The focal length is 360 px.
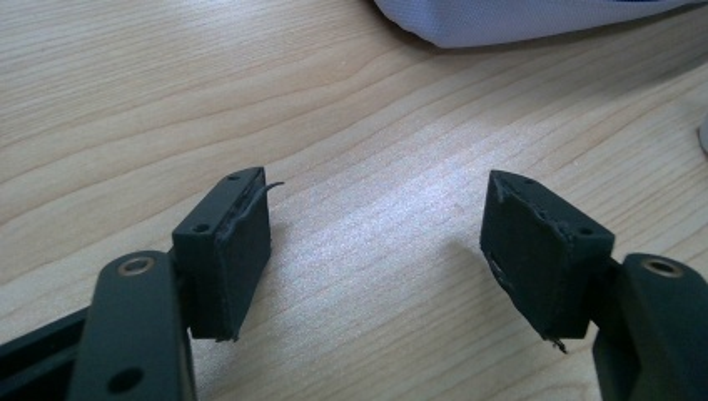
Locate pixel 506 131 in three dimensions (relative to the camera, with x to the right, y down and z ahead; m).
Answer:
(0.056, -0.026, 0.133)

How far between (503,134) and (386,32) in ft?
0.213

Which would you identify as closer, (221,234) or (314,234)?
(221,234)

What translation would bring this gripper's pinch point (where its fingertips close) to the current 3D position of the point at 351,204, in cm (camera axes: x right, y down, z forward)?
(-0.6, 0.6, 0.7)

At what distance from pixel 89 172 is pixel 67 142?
0.015 metres

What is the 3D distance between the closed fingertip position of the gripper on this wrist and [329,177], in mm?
17

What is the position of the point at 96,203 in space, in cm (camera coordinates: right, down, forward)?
(-7.7, 0.1, 10.8)

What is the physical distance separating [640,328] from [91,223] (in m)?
0.131

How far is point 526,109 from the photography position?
0.139m

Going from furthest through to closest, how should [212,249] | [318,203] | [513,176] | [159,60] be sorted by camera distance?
1. [159,60]
2. [318,203]
3. [513,176]
4. [212,249]

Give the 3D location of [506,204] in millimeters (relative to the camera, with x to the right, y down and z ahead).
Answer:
(36, 1, 85)

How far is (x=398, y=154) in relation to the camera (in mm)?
125

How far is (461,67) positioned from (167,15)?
121 millimetres

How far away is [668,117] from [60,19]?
9.56 inches

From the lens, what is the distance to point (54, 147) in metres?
0.115

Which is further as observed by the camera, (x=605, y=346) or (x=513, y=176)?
(x=513, y=176)

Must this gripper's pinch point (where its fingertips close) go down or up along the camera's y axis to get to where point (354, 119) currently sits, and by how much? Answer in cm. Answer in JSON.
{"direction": "up", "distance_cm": 2.4}

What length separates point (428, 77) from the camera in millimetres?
142

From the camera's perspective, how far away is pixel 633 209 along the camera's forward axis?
12.2 centimetres

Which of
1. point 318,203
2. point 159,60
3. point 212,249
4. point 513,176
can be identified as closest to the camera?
point 212,249

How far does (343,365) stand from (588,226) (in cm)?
6.5

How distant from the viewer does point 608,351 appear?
67mm

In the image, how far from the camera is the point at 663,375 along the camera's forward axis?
49mm

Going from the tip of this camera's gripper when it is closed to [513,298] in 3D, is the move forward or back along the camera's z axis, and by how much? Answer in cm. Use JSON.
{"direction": "back", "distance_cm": 2.2}

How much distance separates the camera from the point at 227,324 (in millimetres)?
71

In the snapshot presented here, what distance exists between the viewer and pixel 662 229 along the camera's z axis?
11.9cm

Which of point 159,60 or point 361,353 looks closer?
point 361,353
